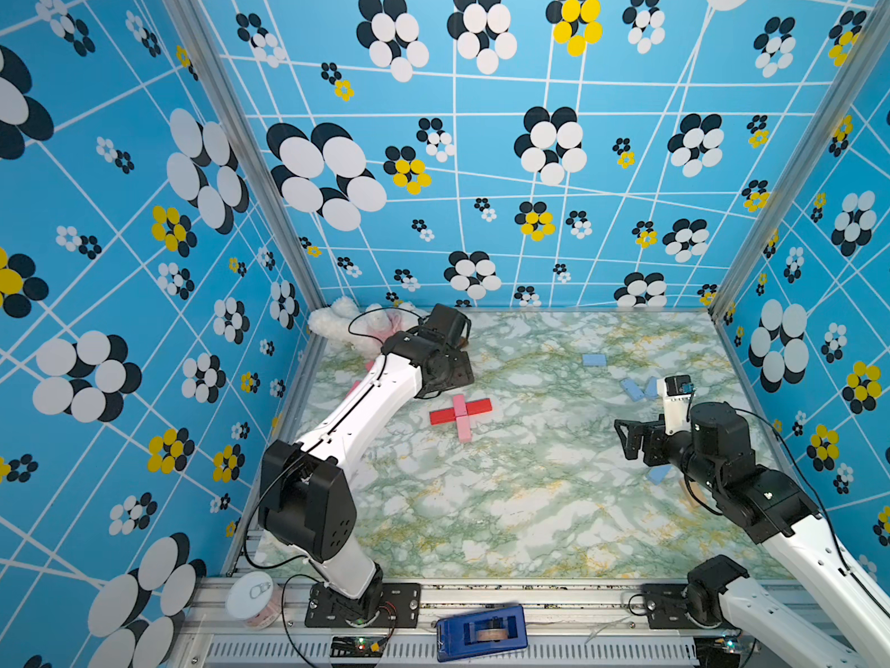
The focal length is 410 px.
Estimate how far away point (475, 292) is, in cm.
122.6
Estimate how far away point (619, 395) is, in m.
1.043
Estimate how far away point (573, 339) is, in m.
1.163
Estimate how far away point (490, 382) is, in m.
1.070
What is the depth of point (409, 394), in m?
0.571
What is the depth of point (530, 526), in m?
0.845
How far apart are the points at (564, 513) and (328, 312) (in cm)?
75.1
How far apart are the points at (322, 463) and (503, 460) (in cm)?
54.3
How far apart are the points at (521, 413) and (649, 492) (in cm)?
32.9
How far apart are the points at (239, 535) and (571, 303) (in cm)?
101.8
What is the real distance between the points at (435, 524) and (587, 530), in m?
0.309
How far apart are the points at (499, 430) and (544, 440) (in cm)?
10.7
